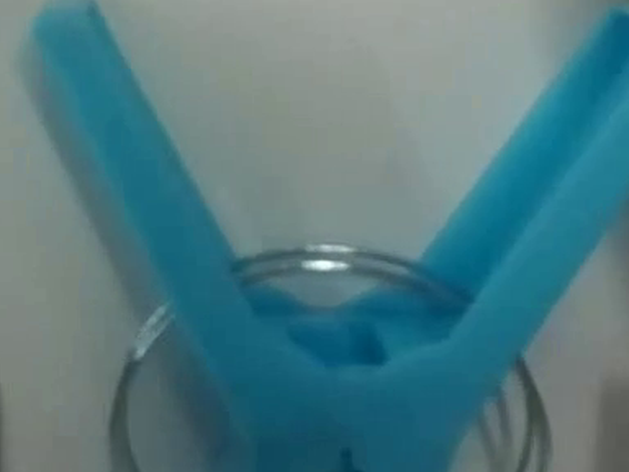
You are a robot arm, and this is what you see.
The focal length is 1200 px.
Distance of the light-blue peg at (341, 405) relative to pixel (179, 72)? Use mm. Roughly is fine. 49 mm
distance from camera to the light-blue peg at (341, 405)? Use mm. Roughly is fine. 158 mm
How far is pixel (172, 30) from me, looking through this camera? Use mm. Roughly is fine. 160 mm
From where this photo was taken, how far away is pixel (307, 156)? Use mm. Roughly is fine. 168 mm
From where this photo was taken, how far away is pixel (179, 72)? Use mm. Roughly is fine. 162 mm
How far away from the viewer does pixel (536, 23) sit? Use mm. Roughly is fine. 168 mm
